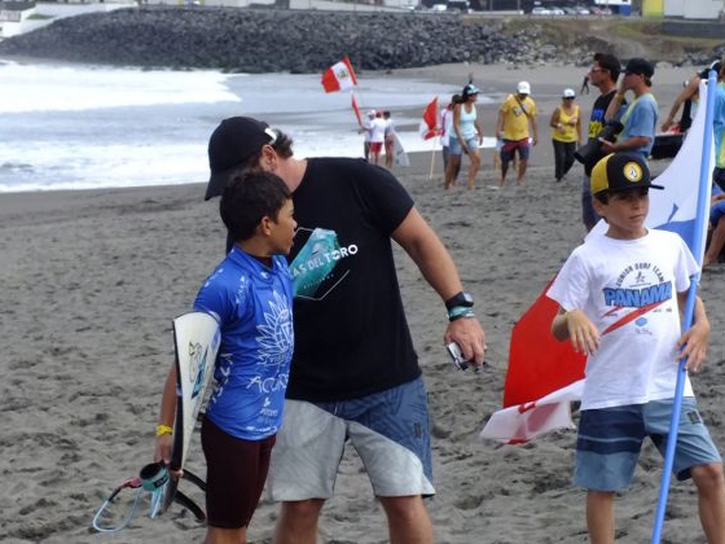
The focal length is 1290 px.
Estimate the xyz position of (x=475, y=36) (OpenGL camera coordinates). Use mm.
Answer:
(6908, 14333, -78660)

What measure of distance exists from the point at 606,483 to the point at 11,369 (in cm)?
535

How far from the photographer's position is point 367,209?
3930mm

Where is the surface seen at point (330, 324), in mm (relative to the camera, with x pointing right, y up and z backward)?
(-96, -159, -3894)

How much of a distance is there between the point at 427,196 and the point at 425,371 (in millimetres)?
9295

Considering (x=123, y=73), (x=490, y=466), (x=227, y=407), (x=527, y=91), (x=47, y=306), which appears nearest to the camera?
(x=227, y=407)

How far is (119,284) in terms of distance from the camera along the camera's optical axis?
1130 cm

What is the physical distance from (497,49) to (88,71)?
24.0 m

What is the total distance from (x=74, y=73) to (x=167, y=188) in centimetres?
5410

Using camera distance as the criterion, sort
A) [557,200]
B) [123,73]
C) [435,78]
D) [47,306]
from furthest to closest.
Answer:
[123,73] → [435,78] → [557,200] → [47,306]

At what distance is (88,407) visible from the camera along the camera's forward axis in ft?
24.1

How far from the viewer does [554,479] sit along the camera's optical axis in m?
5.60

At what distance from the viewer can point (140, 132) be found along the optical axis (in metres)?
31.7

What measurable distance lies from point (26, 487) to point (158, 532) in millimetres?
993

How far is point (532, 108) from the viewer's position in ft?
57.7

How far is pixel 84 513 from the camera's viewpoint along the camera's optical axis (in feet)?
18.4

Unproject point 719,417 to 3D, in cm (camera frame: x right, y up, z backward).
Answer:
(168, -69, -610)

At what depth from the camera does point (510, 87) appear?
51989mm

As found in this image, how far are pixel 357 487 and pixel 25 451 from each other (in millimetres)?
1884

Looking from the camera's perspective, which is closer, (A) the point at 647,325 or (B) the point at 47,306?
(A) the point at 647,325

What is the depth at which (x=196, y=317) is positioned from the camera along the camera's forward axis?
3526 millimetres

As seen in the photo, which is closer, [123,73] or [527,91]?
[527,91]
